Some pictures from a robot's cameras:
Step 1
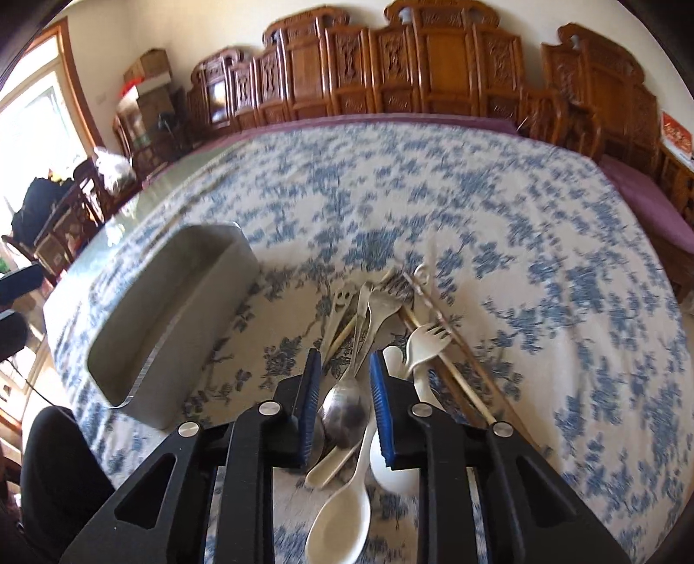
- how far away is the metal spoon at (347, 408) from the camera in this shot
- The depth of the metal spoon at (347, 408) is 157mm.
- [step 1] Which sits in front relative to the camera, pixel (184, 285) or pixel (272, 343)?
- In the depth comparison of pixel (184, 285) and pixel (272, 343), the closer one is pixel (272, 343).
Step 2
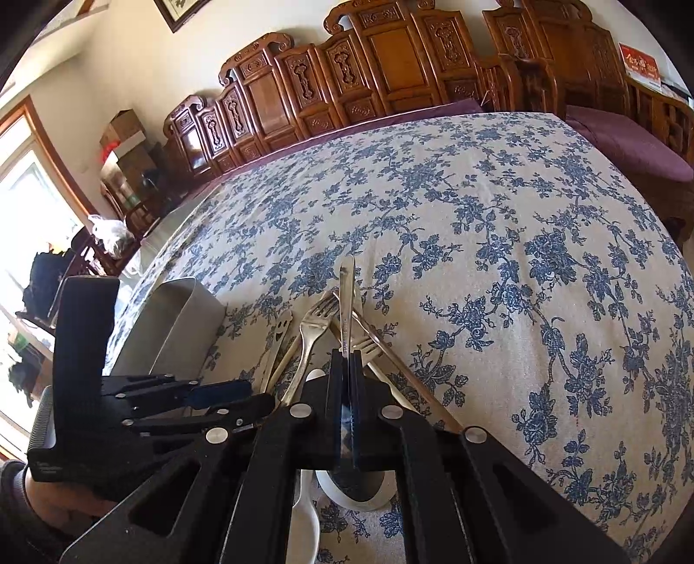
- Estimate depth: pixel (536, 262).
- The scene depth at pixel (536, 262) is 181mm.
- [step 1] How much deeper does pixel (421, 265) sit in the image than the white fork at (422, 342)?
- The front-to-back separation from the white fork at (422, 342) back to pixel (421, 265) is 67mm.
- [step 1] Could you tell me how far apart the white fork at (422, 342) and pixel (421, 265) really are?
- Taking depth into account, the white fork at (422, 342) and pixel (421, 265) are 90mm apart.
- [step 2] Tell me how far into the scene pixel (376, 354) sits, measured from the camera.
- Relative to the camera, pixel (376, 354) sits at a depth of 178mm.
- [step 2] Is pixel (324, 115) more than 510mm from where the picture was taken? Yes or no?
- Yes.
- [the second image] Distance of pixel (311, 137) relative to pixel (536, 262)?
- Measured point to point, pixel (536, 262) and pixel (311, 137) are 1310mm apart.
